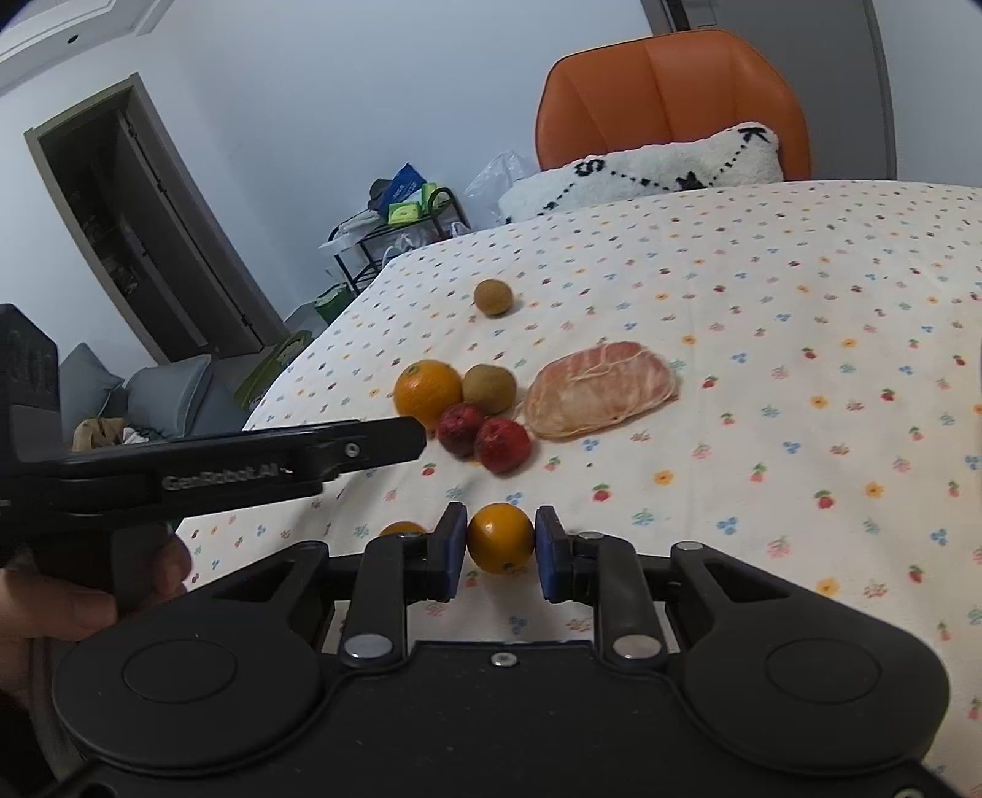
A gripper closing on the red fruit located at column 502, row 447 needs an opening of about 2.4 centimeters.
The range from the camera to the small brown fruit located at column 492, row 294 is 30.7 centimeters.
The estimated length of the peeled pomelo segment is 7.0 centimeters.
